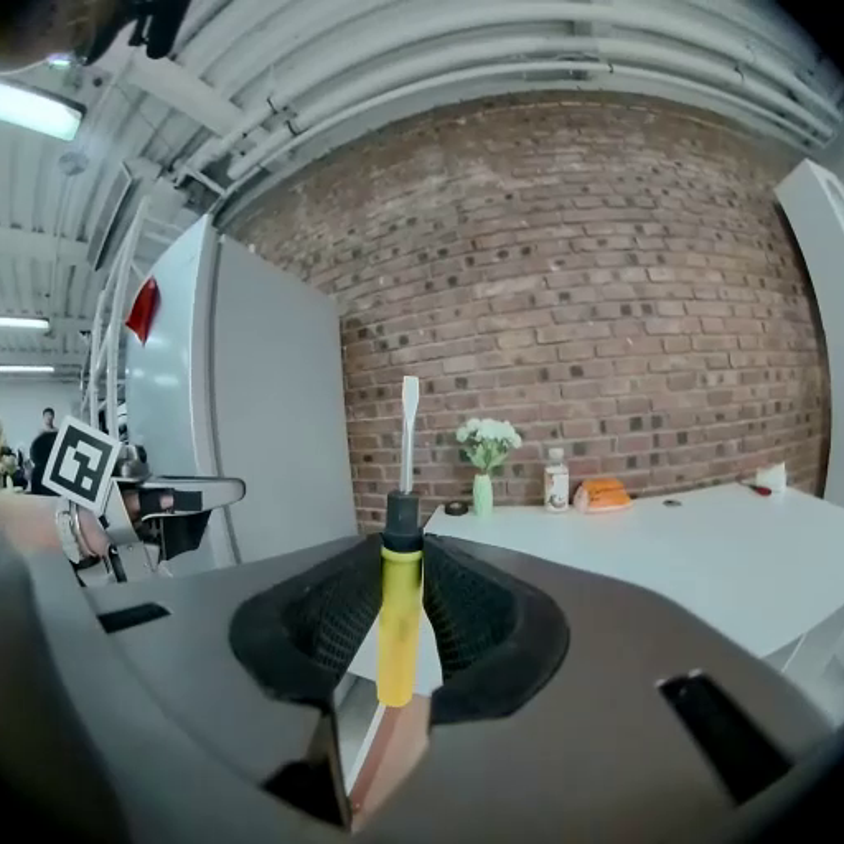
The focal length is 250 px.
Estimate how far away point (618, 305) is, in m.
0.595
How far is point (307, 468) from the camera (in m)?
0.663
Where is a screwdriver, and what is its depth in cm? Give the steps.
Location: (403, 541)
Edges: (383, 540), (423, 542)
Size in pixels = √((423 - 383)² + (542 - 540)²) = 40 px
Actual size ≈ 1.7 cm
Depth = focal length · actual size / size in pixels = 250 · 1.7 / 40 = 10.6 cm
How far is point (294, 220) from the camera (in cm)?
102.0
